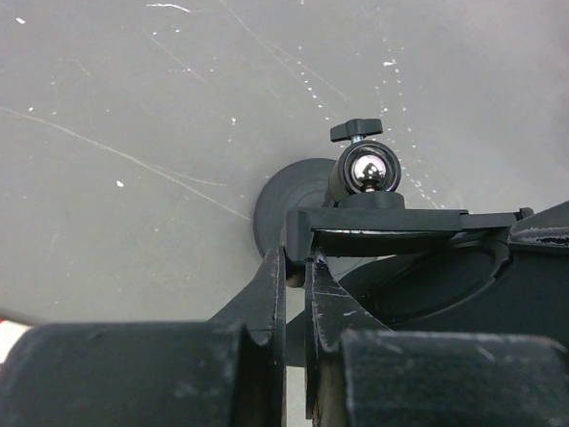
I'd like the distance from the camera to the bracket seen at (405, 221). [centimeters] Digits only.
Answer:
13.6
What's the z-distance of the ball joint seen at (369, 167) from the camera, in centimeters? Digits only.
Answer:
15.3
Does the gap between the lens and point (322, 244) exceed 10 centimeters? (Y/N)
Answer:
Y
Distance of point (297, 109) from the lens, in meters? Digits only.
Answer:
0.347
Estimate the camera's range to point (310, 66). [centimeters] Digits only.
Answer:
35.7
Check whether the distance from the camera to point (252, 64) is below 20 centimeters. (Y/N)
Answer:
N
